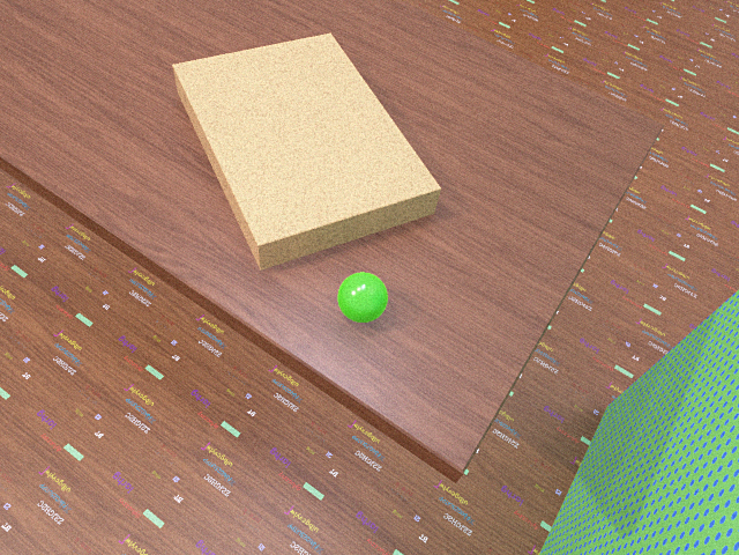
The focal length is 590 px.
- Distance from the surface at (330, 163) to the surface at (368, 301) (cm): 15.6 cm
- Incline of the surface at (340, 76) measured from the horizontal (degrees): 0°
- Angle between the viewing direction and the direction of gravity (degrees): 35°
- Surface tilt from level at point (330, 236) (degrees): 90°
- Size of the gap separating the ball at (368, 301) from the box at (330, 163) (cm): 5.1 cm
